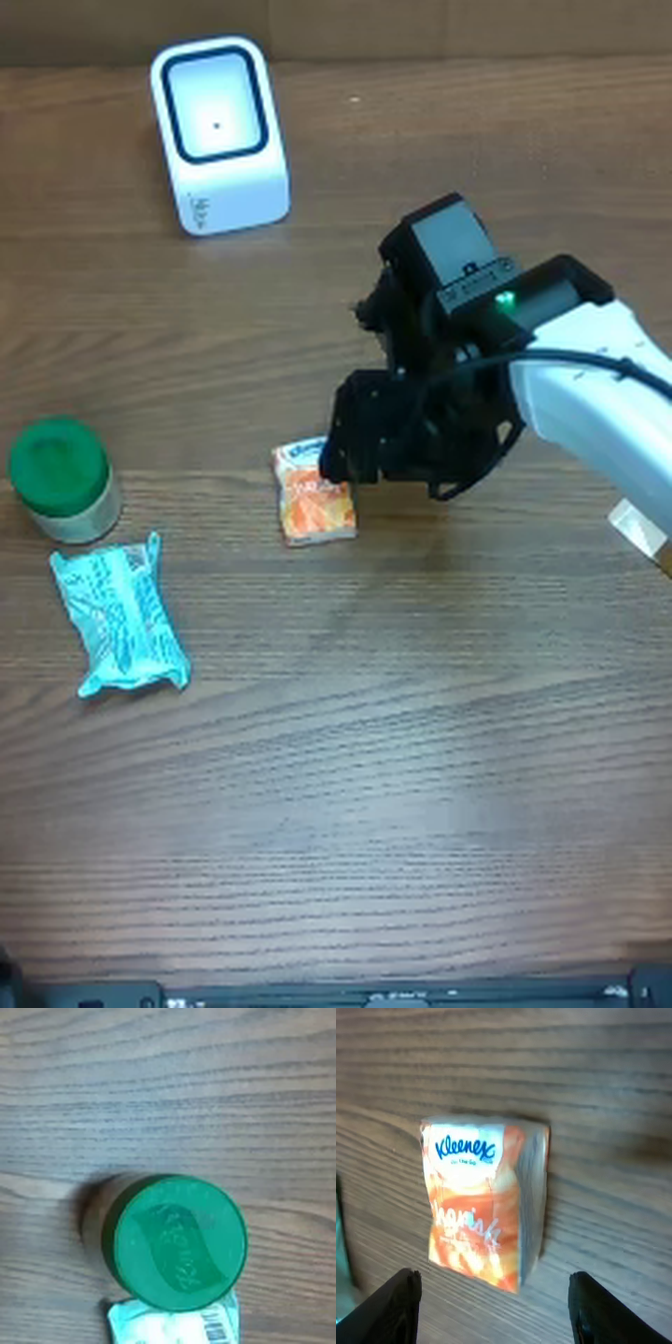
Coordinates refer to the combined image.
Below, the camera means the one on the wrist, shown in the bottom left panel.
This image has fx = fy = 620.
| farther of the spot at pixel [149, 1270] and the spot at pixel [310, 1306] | The spot at pixel [310, 1306]. |
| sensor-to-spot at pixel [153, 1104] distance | 0.39 metres. |
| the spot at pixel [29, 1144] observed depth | 0.36 metres. |
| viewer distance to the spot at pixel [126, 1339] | 0.36 metres. |
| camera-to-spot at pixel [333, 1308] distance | 0.42 metres. |
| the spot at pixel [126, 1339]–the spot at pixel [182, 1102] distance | 0.15 metres. |
